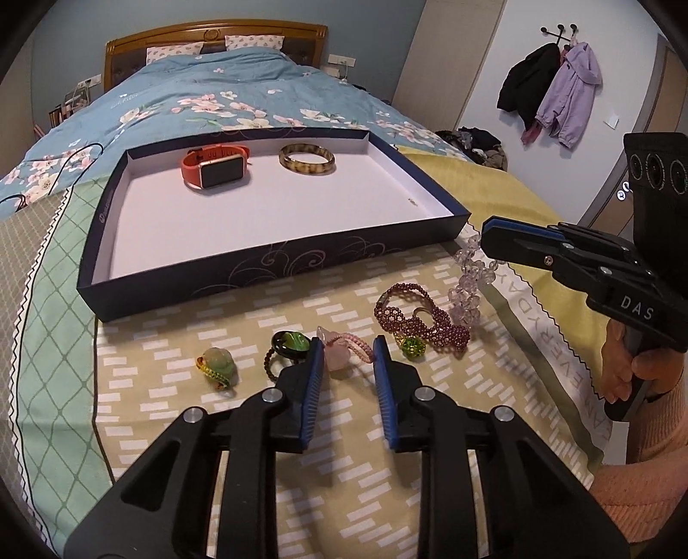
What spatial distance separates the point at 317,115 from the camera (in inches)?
29.60

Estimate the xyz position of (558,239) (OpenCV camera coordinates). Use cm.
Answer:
(11.3, -2.0, 10.7)

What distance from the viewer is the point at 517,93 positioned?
1.071 metres

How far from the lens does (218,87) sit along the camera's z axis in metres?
0.688

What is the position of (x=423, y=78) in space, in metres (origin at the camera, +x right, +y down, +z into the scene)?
(0.696, -1.803, 1.843)

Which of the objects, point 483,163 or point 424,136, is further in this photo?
point 483,163

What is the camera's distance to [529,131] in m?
1.172

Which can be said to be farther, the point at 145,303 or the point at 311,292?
the point at 311,292

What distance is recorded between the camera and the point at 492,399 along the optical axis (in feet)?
0.457

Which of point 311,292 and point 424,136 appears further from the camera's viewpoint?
point 424,136

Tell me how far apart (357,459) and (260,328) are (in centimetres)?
8.6

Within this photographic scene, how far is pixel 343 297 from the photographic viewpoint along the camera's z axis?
167 mm

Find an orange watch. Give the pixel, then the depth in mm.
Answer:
(214,170), 195 mm

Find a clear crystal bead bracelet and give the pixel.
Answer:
(468,280)

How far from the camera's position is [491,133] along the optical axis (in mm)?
1478

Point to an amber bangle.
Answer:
[306,158]

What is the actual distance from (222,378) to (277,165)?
0.726ft

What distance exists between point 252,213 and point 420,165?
263 mm

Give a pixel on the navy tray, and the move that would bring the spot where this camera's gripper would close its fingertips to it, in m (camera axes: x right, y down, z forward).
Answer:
(275, 262), offset (-0.041, -0.043, 0.018)

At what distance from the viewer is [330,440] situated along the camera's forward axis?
108 millimetres

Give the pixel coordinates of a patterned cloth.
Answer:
(166, 393)

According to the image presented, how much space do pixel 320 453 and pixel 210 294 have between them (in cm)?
10.7

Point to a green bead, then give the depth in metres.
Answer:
(410, 344), 0.147 metres
